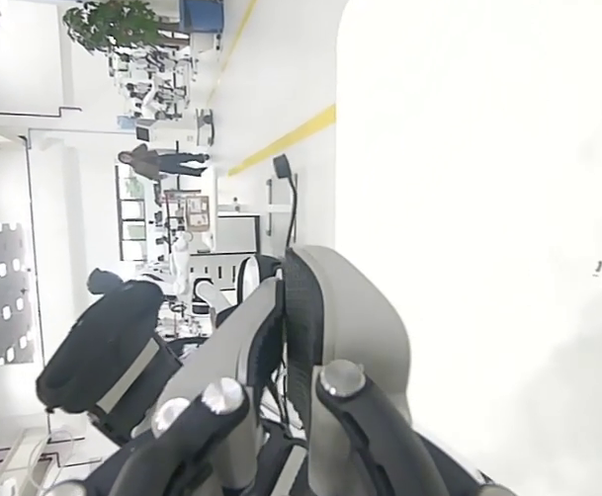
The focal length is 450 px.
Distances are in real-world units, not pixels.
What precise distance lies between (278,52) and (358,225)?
312.2 cm

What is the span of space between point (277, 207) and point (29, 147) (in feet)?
17.53

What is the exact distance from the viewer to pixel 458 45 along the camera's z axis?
0.46 m

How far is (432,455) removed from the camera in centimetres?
8.1

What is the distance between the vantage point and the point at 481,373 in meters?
0.43

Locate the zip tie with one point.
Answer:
[291, 202]

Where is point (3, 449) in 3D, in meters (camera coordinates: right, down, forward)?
(-4.482, 3.039, 6.266)

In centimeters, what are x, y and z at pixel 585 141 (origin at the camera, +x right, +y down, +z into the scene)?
(20.3, -7.5, 32.9)

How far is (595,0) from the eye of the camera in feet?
1.06

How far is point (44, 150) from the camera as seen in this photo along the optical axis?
259.85 inches

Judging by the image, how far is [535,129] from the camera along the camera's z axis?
0.37m

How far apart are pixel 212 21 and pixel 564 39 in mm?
5406

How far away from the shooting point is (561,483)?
1.124 feet

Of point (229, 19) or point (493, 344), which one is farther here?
point (229, 19)

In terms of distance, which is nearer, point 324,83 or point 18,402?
point 324,83

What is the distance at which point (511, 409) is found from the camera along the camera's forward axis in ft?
1.29

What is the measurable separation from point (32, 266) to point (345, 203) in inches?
287.77

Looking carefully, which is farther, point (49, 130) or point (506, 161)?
point (49, 130)
